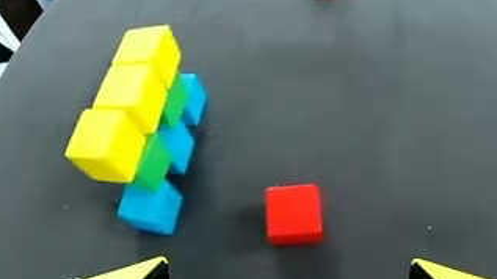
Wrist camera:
Q1. Turn this photo 90° to the right: does the red cube at 292,207 end up above or below the yellow cube at 107,140?
A1. below

Q2. Which side of the red cube at 292,207, right or left from the camera's view, is nearer to the yellow cube at 107,140 for a hand to reach in?
A2. left

Q3. Suppose the image is rotated 180 degrees. Which of the red cube at 292,207 or the yellow cube at 107,140 would end up nearer the top edge?
A3. the red cube

Q4. Pulled directly away from the camera, would the blue cube at 176,137 lead the way ahead of the yellow cube at 107,140?
A4. yes

